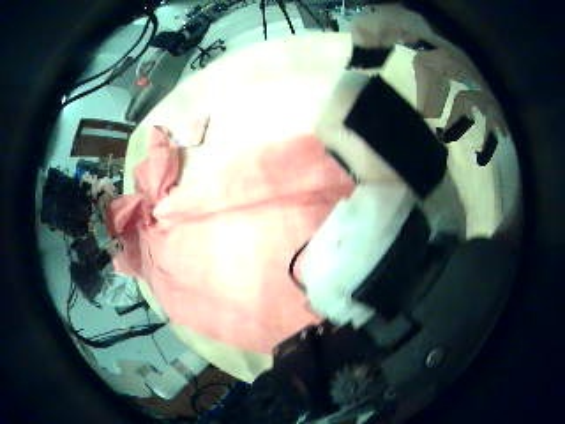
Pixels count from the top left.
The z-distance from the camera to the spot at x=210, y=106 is 12.9 cm.
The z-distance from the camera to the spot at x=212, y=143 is 12.9 cm.
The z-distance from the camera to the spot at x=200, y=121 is 13.6 cm.
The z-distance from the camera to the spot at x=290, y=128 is 10.2 cm.
